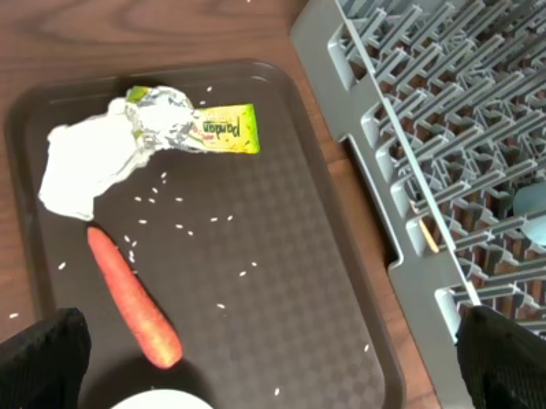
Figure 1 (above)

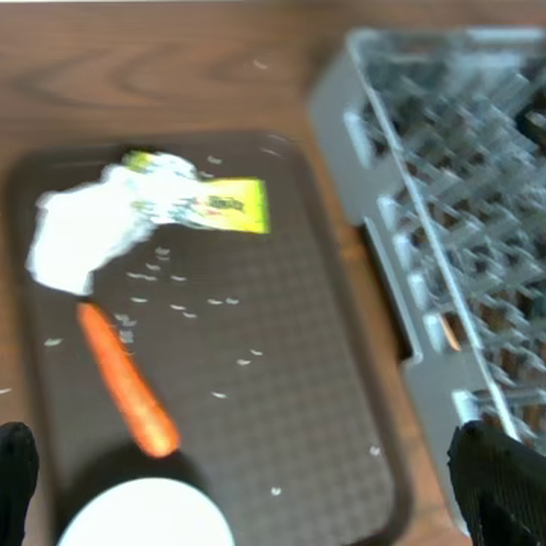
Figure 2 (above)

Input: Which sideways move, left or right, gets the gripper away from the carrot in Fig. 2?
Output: Right.
